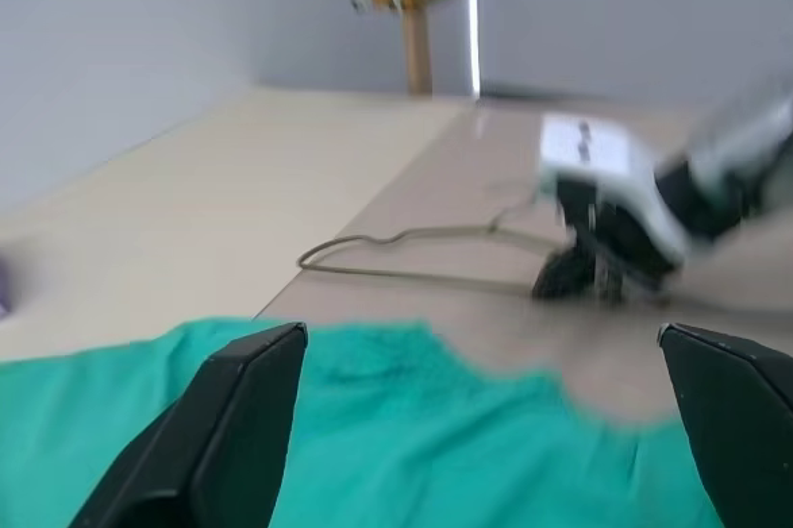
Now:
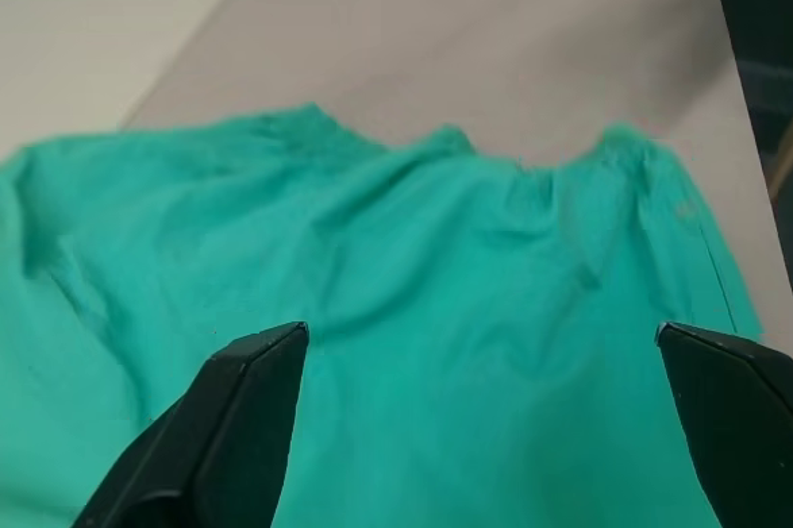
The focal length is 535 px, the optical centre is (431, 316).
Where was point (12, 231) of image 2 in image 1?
[156, 402]
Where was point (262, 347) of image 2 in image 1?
on the gripper
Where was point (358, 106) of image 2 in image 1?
[465, 327]
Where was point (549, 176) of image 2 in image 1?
[634, 445]
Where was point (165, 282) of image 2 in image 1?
hidden
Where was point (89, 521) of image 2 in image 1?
on the gripper
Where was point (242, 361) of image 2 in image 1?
on the gripper
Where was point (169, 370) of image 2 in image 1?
out of view
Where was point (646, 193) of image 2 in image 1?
hidden
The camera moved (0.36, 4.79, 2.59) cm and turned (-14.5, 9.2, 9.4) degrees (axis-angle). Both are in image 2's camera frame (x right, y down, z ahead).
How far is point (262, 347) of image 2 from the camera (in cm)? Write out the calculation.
Match in image 1: it moves with the camera, so can't triangulate
Estimated depth ≈ 8.5 cm
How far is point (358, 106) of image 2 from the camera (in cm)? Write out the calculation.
Match in image 1: (465, 327)
Lens distortion: small
Without the rotation = (465, 327) rotated by (14.5, -9.2, -9.4) degrees = (369, 191)
Shift in y = 191 − 106 = 85 px
Pixels from centre = 191 − 316 = -125 px
Depth = (focal length × move down − pixels from centre × move ahead) / shift = (535 × 4.79 − (-125) × 2.59) / 85 = (2562.65 − (-323.75)) / 85 = 2886.4 / 85 = 34.0 cm
